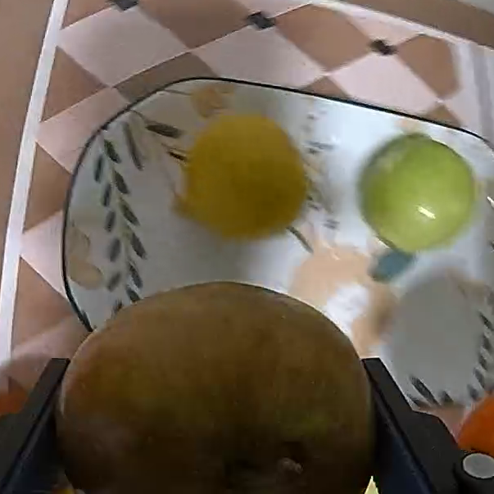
Query: in this photo, which way does the green apple have to slide to end up at the lemon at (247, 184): right or left?
Result: left
Query: Is the lemon more than 3.1 cm wide from edge to edge?
Result: yep
